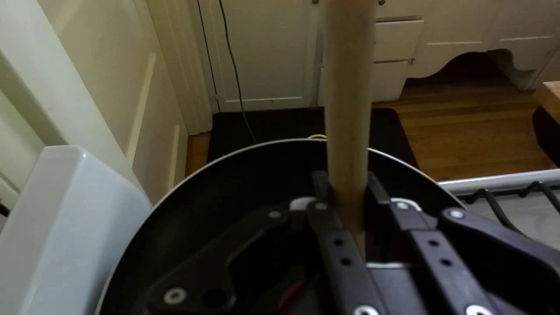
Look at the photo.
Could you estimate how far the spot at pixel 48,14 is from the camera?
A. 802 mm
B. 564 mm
B.
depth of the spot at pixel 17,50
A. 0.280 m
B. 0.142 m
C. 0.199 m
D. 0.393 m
A.
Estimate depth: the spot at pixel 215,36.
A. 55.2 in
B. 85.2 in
A.
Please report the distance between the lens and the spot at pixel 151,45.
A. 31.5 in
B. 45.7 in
B.
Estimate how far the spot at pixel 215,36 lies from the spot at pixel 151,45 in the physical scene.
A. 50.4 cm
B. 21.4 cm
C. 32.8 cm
C.
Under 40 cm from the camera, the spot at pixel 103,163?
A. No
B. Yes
B.
